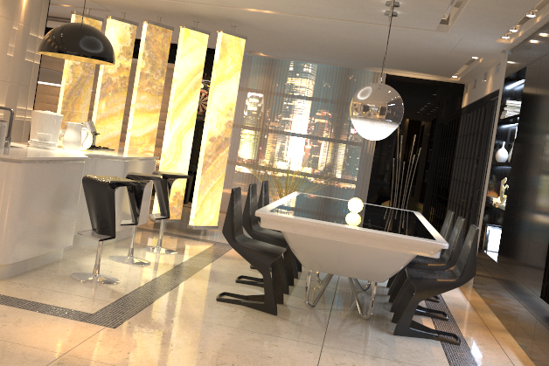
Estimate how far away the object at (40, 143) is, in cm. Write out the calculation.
Opposite edges: (27, 142), (57, 146)
Real size ≈ 26.5 cm
Apparent size = √((57 − 27)² + (146 − 142)²) = 30 px
Focal length ≈ 780 px
Depth = focal length × real size / apparent size = 780 × 26.5 / 30 = 689.0 cm
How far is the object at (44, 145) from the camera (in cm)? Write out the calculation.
Opposite edges: (27, 143), (57, 147)
Real size ≈ 25.9 cm
Apparent size = √((57 − 27)² + (147 − 143)²) = 30 px
Depth = focal length × real size / apparent size = 780 × 25.9 / 30 = 673.4 cm
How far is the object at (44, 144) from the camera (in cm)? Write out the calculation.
Opposite edges: (27, 143), (57, 146)
Real size ≈ 26.4 cm
Apparent size = √((57 − 27)² + (146 − 143)²) = 30 px
Depth = focal length × real size / apparent size = 780 × 26.4 / 30 = 686.4 cm
